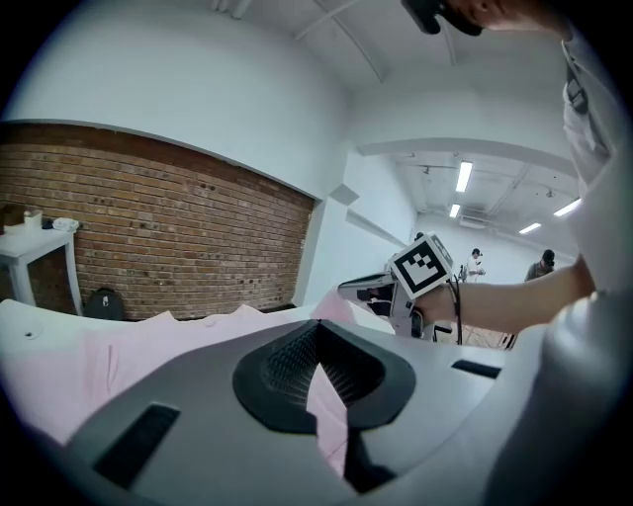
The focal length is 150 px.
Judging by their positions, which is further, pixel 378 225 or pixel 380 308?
pixel 378 225

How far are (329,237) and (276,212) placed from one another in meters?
0.682

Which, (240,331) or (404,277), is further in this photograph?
(240,331)

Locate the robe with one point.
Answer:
(130,346)

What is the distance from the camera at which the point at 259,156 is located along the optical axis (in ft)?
3.379

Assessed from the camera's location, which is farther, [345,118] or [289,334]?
[345,118]

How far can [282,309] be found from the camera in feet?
5.713

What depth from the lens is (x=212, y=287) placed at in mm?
1110

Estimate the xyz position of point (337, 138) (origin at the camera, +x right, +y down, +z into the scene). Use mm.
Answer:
(256, -1316, 1554)

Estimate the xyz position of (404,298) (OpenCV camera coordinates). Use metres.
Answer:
(0.122, 0.071, 0.185)

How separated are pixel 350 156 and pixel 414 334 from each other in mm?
1723

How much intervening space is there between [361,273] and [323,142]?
2524mm

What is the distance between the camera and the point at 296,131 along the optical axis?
1176mm

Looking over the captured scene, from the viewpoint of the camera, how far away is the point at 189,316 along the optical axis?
3.246 ft

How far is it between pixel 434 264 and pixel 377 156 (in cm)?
290.8

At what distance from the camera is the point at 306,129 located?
123.6cm

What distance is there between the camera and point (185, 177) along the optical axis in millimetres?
795

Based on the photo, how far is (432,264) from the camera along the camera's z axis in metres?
0.160
